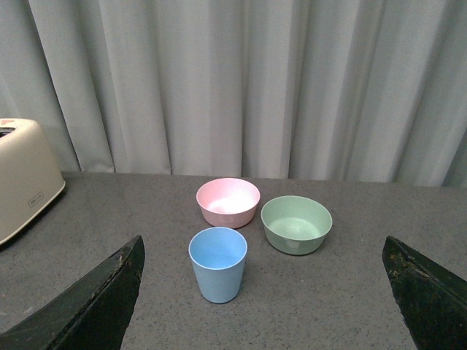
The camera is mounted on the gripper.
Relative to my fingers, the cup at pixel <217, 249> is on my left.
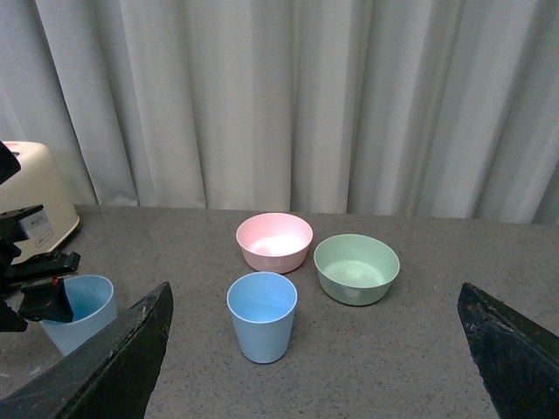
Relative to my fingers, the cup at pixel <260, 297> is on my left.
